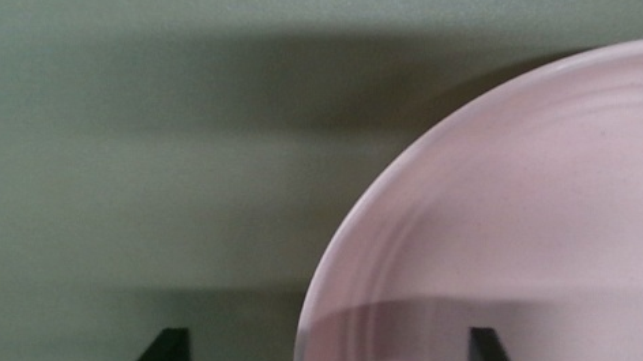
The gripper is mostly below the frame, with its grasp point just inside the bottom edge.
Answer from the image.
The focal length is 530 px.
Query: Calculate the end-effector-frame translation, excluding approach, that aligns the gripper with the pink plate at pixel (x=576, y=263).
Result: Right: 0.073 meters; up: 0.029 meters.
